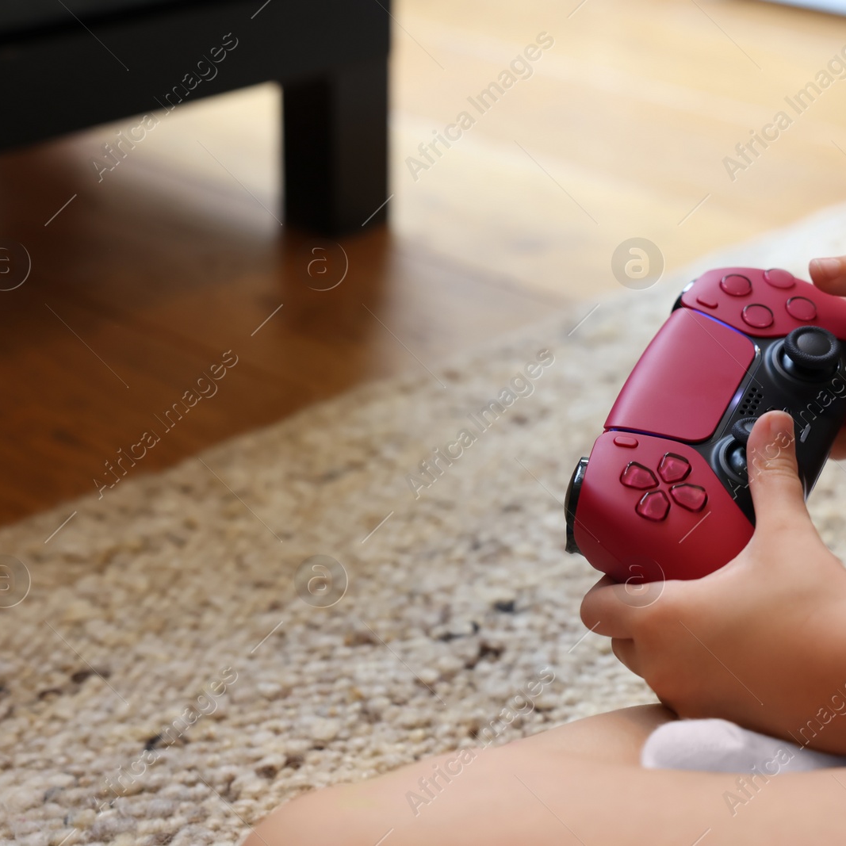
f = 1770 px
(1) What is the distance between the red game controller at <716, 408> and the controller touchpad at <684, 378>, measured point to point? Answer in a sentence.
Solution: The distance from the red game controller at <716, 408> to the controller touchpad at <684, 378> is 0.7 in.
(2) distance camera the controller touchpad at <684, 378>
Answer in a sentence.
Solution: Looking through the camera, the controller touchpad at <684, 378> is about 25.1 in away.
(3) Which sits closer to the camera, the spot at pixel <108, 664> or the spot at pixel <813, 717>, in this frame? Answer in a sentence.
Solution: Of the spot at pixel <108, 664> and the spot at pixel <813, 717>, the camera is closer to the spot at pixel <813, 717>.
